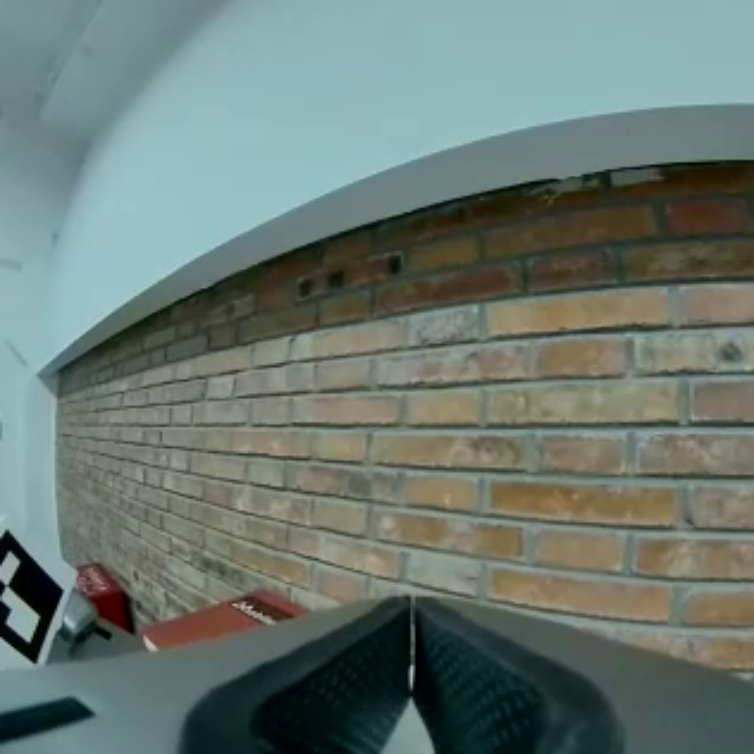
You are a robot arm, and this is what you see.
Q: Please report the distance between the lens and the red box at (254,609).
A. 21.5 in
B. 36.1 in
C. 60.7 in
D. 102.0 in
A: A
